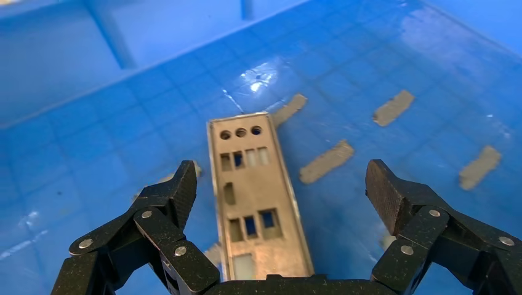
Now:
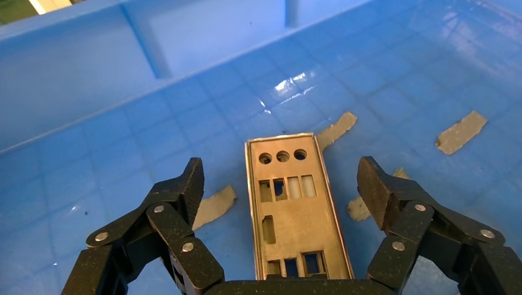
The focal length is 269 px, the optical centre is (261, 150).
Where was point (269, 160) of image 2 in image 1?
[229, 136]
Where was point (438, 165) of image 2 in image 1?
[374, 135]
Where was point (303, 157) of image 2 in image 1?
[259, 132]
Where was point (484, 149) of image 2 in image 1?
[411, 120]
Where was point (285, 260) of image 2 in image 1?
[244, 217]
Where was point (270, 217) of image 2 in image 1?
[230, 183]
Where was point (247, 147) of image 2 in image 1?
[209, 126]
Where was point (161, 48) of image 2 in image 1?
[124, 39]
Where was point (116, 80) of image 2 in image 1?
[81, 70]
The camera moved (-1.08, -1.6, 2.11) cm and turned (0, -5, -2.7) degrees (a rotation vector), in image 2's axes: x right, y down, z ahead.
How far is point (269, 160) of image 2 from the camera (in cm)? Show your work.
Same point in image 1: (229, 136)
Lens distortion: small
Without the rotation = (229, 136) rotated by (0, 5, 2.7) degrees = (253, 135)
Parallax in y = 135 − 160 = -25 px
Pixels from centre = 135 − 150 = -15 px
Depth = (focal length × move down − pixels from centre × move ahead) ÷ parallax = (269 × (-1.6) − (-15) × 2.11) ÷ (-25) = (-430.4 − (-31.65)) ÷ (-25) = -398.75 ÷ (-25) = 15.9 cm
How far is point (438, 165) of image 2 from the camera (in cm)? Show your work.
Same point in image 1: (374, 135)
Lens distortion: small
Without the rotation = (374, 135) rotated by (0, 5, 2.7) degrees = (403, 141)
Parallax in x = 403 − 438 = -35 px
Pixels from centre = 403 − 261 = 142 px
Depth = (focal length × move right − pixels from centre × move ahead) ÷ parallax = (269 × (-1.08) − 142 × 2.11) ÷ (-35) = (-290.52 − 299.62) ÷ (-35) = -590.14 ÷ (-35) = 16.9 cm
